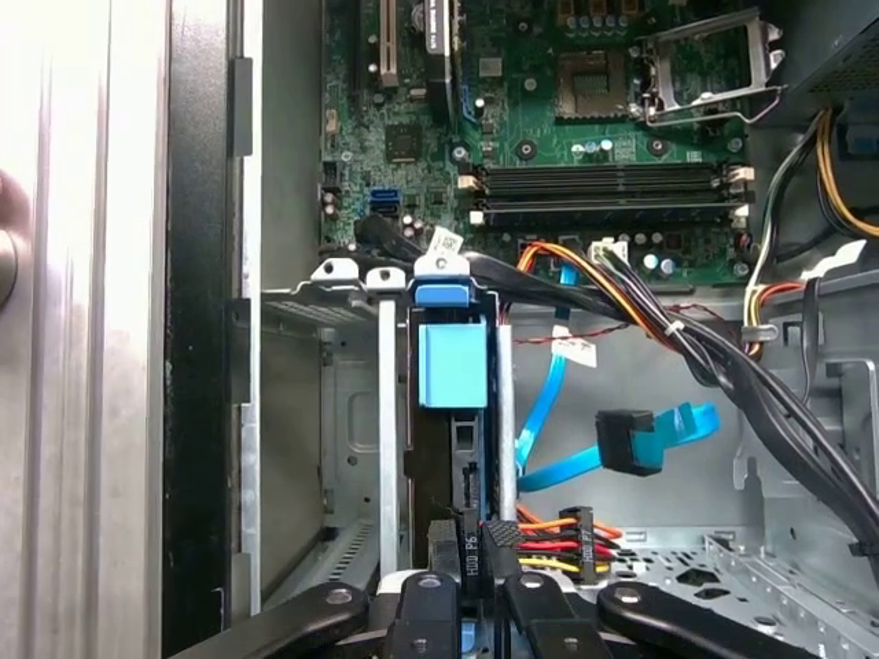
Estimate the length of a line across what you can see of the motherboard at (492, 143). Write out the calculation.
Real span ≈ 24.3 cm
Opposite edges: (323, 143), (746, 143)
Span in the image = 746 − 323 = 423 px
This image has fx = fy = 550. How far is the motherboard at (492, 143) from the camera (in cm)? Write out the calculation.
Depth = focal length × real span / span in the image = 550 × 24.3 / 423 = 31.6 cm
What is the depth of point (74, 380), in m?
0.344
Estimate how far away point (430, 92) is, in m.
0.264
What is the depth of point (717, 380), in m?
0.240
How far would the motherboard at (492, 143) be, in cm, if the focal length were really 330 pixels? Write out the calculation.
Depth = focal length × real span / span in the image = 330 × 24.3 / 423 = 19.0 cm
